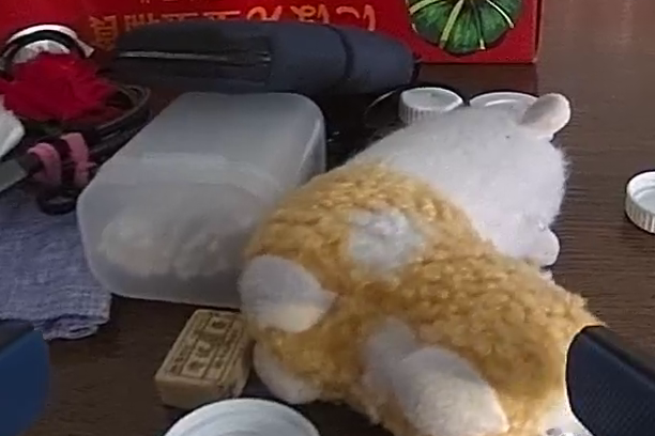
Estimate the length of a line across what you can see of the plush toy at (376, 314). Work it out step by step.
True size ≈ 7.9 cm
Endpoints: (248, 332), (563, 288)
Size in pixels = √((563 - 248)² + (332 - 288)²) = 318 px
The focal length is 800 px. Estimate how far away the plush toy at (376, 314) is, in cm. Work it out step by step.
Distance from the camera = focal length · true size / size in pixels = 800 · 7.9 / 318 = 19.9 cm
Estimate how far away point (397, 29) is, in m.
0.400
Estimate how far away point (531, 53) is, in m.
0.400
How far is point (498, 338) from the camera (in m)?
0.162
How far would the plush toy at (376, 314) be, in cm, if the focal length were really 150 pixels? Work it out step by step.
Distance from the camera = focal length · true size / size in pixels = 150 · 7.9 / 318 = 3.7 cm
